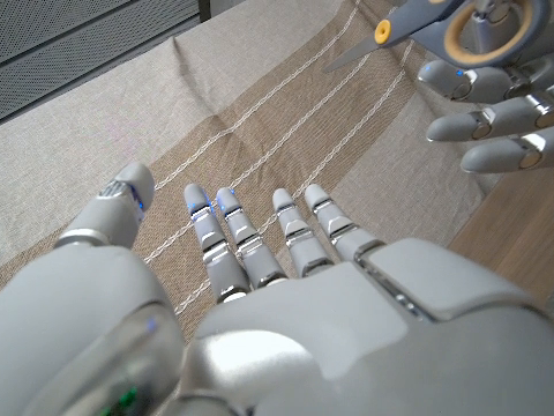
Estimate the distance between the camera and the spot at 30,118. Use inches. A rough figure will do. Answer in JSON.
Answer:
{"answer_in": 20}
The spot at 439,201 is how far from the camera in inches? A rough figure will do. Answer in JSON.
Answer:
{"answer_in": 25}
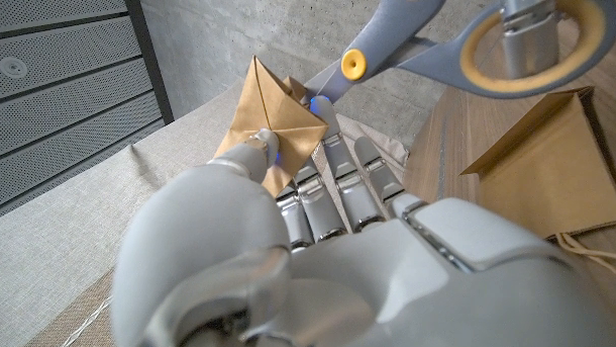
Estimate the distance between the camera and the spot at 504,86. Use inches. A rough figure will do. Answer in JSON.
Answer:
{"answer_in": 4}
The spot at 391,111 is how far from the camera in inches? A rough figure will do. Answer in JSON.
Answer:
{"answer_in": 38}
